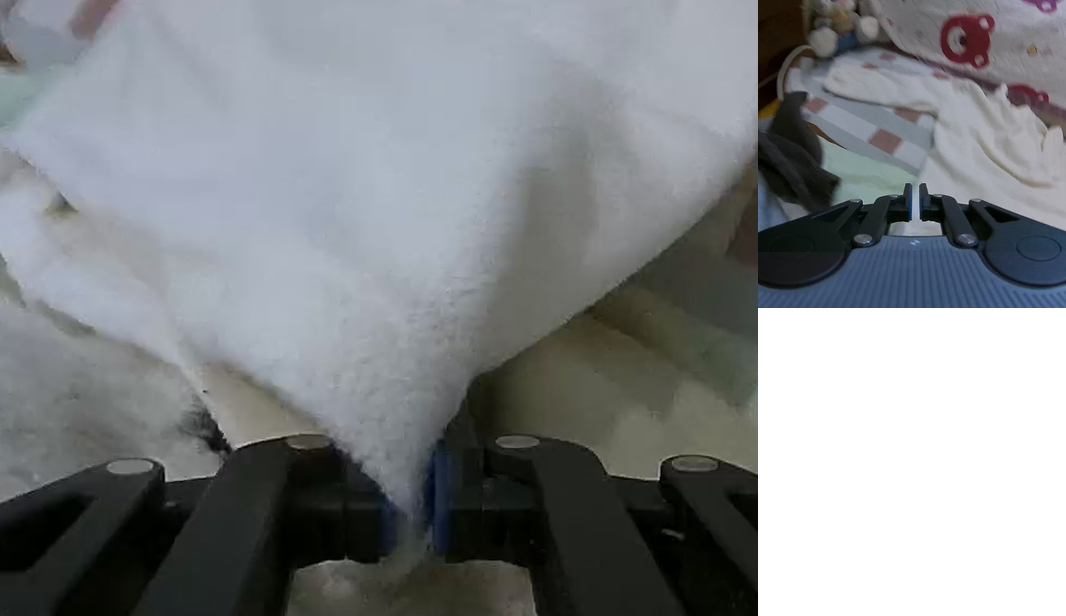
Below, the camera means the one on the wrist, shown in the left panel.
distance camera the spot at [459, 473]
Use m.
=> It's 0.103 metres away.
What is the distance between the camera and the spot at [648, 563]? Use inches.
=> Around 2.8 inches.
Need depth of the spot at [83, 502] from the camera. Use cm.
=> Approximately 8.7 centimetres.
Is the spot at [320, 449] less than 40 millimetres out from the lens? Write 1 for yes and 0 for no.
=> 0
